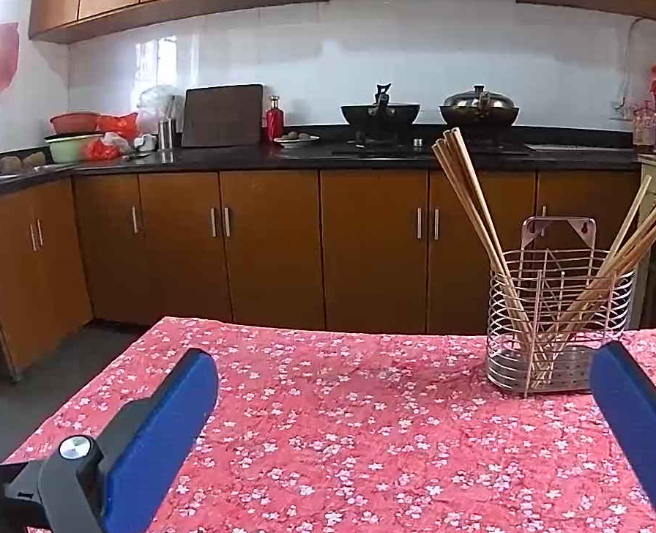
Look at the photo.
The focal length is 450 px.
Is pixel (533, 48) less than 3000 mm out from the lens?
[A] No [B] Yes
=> B
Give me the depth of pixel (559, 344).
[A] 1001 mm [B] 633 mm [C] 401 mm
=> C
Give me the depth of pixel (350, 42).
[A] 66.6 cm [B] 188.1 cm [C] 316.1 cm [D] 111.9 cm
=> B
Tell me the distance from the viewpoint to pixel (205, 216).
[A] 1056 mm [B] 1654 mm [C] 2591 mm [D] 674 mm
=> B
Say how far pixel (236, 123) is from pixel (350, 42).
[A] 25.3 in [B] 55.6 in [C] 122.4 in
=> A
